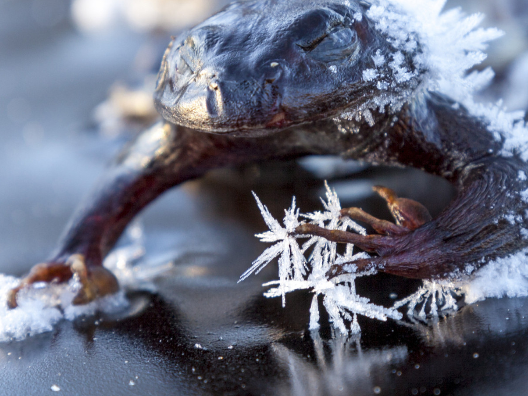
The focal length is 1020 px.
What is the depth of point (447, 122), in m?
0.07
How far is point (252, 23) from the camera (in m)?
0.07
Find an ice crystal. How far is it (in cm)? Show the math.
Pixel: (318, 265)
Edges: (255, 195), (358, 330)
Size in pixels = sqrt((358 - 255)**2 + (330 - 195)**2) = 170 px
True size ~ 1.1 cm
Distance = focal length * true size / size in pixels = 1020 * 1.1 / 170 = 6.6 cm
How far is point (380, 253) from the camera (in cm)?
6.8
